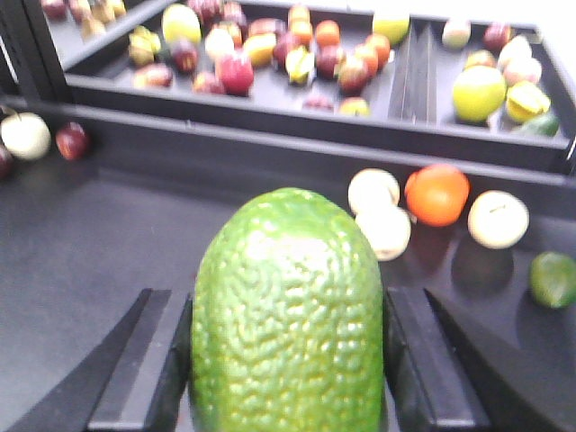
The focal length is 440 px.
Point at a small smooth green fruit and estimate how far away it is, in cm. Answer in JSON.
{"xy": [553, 280], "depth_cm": 57.6}
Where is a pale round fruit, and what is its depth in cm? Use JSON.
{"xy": [26, 135], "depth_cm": 82.7}
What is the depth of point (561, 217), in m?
0.740
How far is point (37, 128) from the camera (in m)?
0.840
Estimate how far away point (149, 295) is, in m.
0.115
